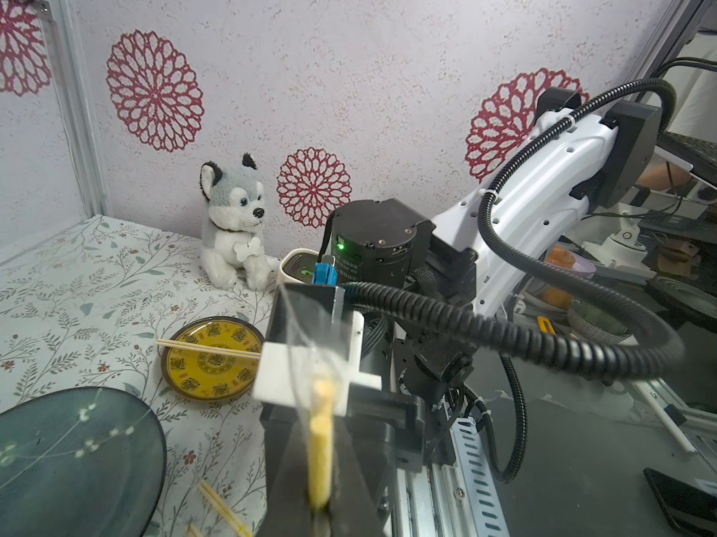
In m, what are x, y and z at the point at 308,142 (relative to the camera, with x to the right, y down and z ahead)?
(-0.108, -0.248, 0.622)

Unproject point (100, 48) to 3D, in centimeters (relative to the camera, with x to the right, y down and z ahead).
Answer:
(-51.8, -41.5, 54.5)

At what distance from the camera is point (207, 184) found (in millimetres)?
477

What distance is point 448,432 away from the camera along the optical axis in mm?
446

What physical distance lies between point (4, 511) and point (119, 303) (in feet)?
1.000

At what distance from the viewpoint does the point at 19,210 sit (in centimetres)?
51.9

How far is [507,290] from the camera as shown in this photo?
0.290 meters

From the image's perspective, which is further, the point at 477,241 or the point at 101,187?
the point at 101,187

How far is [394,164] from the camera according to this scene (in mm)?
639

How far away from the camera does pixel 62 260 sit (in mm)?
533

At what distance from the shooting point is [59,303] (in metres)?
0.454

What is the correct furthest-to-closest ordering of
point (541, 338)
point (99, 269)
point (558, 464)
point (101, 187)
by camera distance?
point (101, 187) > point (99, 269) > point (558, 464) > point (541, 338)

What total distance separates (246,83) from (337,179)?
250 millimetres

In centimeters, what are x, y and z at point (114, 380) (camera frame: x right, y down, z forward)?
(-33.4, 14.5, 38.1)

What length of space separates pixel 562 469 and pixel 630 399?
0.269 metres

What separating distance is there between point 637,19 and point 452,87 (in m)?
0.275

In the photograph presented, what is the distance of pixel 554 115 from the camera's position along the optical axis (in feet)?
1.047

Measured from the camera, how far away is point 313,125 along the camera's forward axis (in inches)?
23.80

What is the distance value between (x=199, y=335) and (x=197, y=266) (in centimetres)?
20.8

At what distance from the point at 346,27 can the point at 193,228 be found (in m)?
0.543

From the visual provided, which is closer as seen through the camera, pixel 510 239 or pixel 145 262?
pixel 510 239

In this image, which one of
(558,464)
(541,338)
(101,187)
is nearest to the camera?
(541,338)
